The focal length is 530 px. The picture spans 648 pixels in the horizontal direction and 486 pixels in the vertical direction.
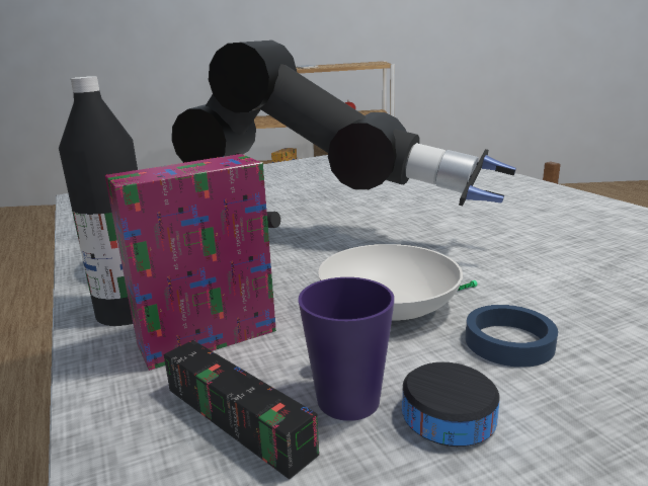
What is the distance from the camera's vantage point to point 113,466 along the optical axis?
0.451m

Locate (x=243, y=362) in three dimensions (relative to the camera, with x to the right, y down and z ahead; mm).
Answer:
(-91, 136, 594)

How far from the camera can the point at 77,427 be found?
49.8 centimetres

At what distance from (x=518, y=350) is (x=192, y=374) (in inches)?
13.26

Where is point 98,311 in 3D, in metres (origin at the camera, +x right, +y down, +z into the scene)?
(-0.297, 0.090, 0.680)

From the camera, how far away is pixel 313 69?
2.221 metres

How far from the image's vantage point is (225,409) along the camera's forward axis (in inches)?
18.70

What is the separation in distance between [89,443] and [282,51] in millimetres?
654

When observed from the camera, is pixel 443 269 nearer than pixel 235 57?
Yes

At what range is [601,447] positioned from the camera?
46.6 centimetres

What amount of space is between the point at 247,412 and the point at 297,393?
100 millimetres

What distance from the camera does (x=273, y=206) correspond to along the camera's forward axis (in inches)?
45.31

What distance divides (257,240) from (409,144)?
32.8 centimetres

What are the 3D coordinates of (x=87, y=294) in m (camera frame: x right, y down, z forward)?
(-0.355, 0.077, 0.771)

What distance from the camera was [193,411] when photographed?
1.697 ft

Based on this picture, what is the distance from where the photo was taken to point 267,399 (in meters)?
0.461

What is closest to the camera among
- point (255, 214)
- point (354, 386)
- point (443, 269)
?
point (354, 386)

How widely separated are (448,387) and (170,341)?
0.302 m

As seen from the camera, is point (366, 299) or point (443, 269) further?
point (443, 269)

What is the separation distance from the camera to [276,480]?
435mm

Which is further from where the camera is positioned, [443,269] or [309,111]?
[309,111]

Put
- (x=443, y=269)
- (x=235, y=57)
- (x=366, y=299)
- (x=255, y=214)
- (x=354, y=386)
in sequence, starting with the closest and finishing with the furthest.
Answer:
(x=354, y=386)
(x=366, y=299)
(x=255, y=214)
(x=443, y=269)
(x=235, y=57)

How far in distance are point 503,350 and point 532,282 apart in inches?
8.69
